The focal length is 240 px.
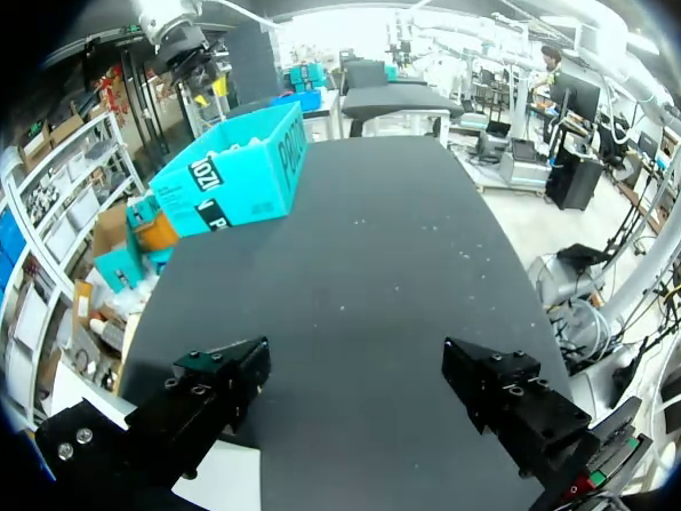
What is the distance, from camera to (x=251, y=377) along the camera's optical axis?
0.081 meters

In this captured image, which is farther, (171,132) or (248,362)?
(171,132)

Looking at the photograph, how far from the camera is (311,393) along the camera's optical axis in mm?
236

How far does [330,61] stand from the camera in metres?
3.684

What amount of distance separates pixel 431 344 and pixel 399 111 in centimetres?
127.0

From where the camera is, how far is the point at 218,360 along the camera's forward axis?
0.072m

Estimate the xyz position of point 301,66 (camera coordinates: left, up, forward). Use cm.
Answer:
(32.0, 141.2, 139.1)

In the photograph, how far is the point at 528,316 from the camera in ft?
0.812

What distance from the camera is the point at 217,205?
1.394 ft

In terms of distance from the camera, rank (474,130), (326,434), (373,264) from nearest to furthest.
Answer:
1. (326,434)
2. (373,264)
3. (474,130)

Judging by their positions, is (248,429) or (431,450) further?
(248,429)

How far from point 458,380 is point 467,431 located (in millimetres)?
178

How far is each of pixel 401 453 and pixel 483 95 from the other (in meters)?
4.311

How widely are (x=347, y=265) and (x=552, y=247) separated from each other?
5.433 feet

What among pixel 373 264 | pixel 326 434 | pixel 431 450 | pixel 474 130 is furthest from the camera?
pixel 474 130

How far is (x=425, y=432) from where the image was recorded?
186 mm

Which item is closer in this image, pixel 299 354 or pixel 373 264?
pixel 299 354

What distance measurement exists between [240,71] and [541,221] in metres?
2.452

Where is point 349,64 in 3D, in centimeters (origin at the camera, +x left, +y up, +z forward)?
(-4.5, 168.9, 164.9)

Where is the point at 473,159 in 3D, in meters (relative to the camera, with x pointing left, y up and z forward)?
(-1.241, 0.914, 1.902)

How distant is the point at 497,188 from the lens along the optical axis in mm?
1618

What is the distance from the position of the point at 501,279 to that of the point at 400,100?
1.344 metres

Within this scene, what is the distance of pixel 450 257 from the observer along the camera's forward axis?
0.338 m
